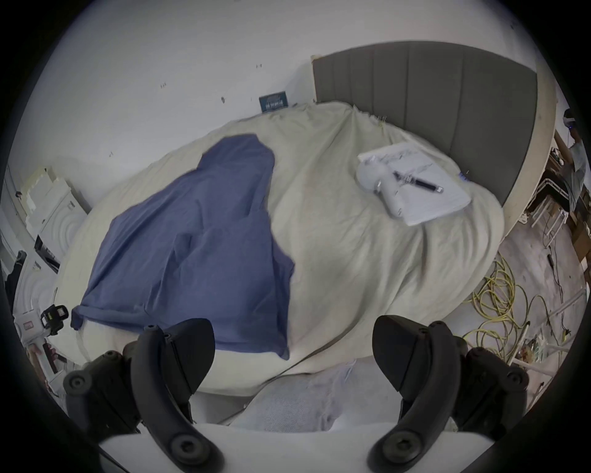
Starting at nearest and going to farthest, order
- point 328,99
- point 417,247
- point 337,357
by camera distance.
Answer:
point 337,357 → point 417,247 → point 328,99

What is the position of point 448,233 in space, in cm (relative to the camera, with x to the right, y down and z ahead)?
(22.6, -0.6, 19.5)

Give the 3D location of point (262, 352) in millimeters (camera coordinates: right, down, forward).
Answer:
(-38, 130, 168)

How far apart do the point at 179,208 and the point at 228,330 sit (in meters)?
0.309

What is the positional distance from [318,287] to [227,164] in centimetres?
38.7

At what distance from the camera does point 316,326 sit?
0.175m

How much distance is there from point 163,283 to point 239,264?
0.134m

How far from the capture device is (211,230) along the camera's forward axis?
0.269 meters

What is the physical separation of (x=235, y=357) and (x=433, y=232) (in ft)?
1.026

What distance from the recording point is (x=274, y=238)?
9.81 inches

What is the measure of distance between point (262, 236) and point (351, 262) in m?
0.126

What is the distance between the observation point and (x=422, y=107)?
264mm

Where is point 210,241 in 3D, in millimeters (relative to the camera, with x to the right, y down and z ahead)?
(-133, 7, 253)

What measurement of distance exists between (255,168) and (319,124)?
309 millimetres

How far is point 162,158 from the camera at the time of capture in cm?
81.6

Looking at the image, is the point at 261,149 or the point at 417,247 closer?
the point at 417,247

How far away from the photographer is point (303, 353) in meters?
0.164

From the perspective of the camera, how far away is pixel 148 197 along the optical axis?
17.72 inches

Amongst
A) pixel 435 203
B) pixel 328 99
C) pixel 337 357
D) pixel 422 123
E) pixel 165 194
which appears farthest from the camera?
pixel 328 99

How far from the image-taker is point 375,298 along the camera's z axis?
17.8 cm

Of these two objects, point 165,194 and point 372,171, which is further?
point 165,194

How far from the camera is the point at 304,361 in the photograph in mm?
162
